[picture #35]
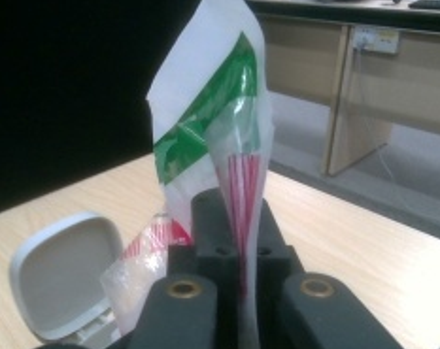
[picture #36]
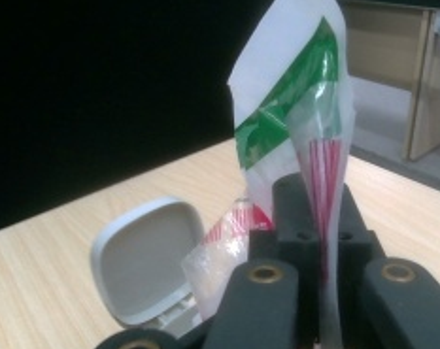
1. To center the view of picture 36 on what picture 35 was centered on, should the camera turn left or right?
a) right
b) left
a) right
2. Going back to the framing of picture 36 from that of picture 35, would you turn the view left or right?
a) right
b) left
b) left
